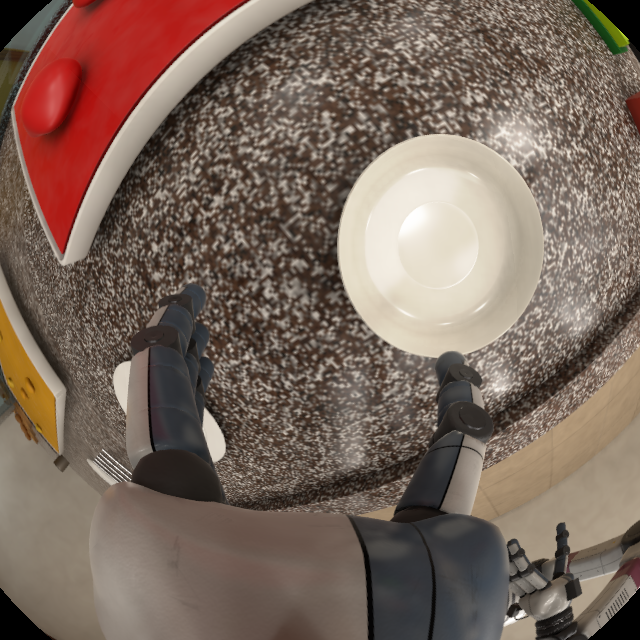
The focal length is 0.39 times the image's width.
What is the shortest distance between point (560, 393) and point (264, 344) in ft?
1.448

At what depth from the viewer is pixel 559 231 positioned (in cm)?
19.2

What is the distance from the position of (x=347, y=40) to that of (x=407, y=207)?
20.4 cm

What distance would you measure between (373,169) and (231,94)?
185mm

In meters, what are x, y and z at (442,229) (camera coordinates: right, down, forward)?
(0.119, -0.088, 0.215)

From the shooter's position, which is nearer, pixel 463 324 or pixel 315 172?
pixel 315 172

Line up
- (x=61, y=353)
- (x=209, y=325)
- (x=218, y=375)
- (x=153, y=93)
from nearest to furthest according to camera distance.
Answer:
(x=153, y=93)
(x=209, y=325)
(x=218, y=375)
(x=61, y=353)

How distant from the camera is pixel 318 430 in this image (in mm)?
353

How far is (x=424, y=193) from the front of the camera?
0.200m

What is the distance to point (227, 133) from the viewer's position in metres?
0.200

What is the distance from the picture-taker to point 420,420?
32.5 centimetres

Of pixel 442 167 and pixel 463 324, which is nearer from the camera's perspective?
pixel 442 167

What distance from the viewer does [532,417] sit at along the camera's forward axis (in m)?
0.266

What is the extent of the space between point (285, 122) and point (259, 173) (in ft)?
0.197

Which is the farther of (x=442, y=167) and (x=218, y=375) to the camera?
(x=218, y=375)

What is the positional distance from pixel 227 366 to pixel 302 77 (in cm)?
35.9

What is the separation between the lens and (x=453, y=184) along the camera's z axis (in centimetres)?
18.9

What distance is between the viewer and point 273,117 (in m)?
0.191

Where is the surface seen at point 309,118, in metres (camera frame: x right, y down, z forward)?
(-0.010, -0.196, 0.190)

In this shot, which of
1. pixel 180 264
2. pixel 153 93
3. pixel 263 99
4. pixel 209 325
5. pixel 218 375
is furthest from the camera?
pixel 218 375

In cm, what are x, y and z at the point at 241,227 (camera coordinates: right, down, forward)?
(-8.2, -9.7, 24.3)

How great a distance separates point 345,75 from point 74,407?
3.443ft

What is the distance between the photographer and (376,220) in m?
0.213
